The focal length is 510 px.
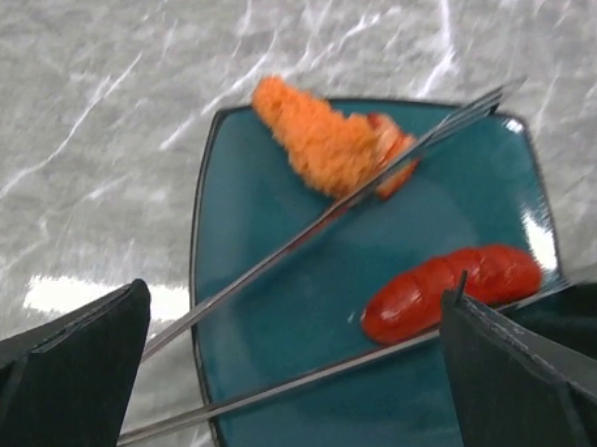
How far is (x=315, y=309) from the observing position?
0.24 meters

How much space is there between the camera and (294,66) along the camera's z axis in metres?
0.30

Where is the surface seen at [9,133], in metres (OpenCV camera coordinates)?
(-0.147, -0.046, 0.264)

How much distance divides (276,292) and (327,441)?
0.07 m

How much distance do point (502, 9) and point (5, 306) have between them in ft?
1.09

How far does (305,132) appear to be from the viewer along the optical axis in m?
0.24

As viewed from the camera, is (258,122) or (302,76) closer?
(258,122)

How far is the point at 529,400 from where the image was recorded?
8.6 centimetres

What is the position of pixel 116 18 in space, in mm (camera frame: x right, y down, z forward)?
(-101, -114, 290)

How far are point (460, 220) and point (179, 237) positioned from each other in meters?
0.15

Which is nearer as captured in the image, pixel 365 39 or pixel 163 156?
pixel 163 156

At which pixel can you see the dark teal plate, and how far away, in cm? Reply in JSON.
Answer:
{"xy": [290, 417], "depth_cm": 22.6}

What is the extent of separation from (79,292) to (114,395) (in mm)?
136

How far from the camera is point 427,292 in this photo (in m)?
0.23

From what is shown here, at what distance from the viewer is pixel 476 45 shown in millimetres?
316

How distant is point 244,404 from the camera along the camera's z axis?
8.78 inches

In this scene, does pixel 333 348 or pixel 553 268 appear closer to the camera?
pixel 333 348

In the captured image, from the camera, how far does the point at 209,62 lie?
0.29m
